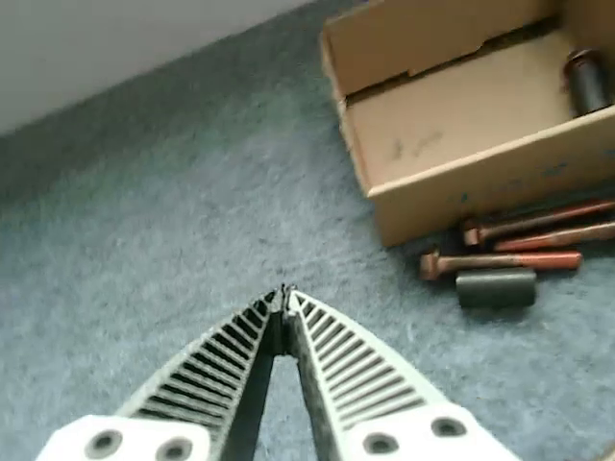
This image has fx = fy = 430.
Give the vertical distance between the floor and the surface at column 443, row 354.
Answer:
~0.0 inches
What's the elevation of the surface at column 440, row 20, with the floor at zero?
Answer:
~1.3 inches
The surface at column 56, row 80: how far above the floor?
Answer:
~1.1 inches
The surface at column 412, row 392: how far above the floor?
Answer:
~5.0 inches
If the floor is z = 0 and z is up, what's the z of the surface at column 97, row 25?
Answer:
~2.4 inches
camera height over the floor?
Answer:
~8.6 inches
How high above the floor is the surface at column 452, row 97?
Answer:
~0.0 inches
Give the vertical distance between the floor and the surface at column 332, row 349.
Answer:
~4.8 inches
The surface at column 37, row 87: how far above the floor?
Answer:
~1.2 inches
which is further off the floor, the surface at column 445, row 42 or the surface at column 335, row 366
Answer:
the surface at column 335, row 366
